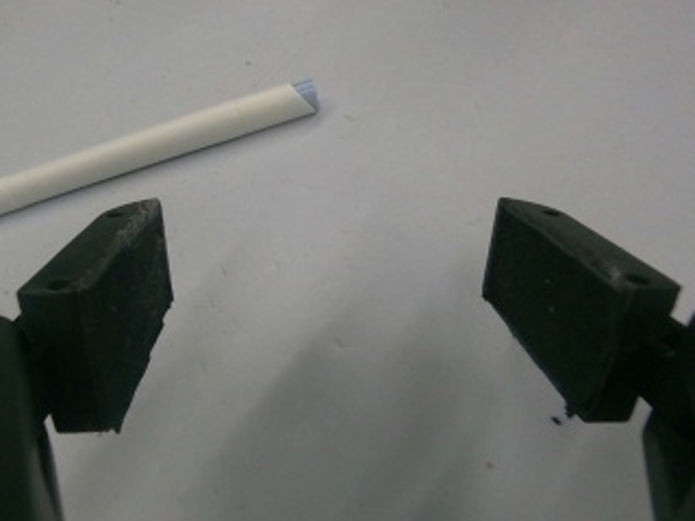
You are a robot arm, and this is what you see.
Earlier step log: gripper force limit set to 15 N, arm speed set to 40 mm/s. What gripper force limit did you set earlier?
The gripper force limit was set to 15 N.
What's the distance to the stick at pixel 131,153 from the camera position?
164 mm.
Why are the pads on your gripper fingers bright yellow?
They aren't yellow; they're dark, nearly black.
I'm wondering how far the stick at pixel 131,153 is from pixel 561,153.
143 mm.
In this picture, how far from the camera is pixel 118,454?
115 mm.
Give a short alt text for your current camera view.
Robot gripper above a pale surface
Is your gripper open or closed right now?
The gripper is open.
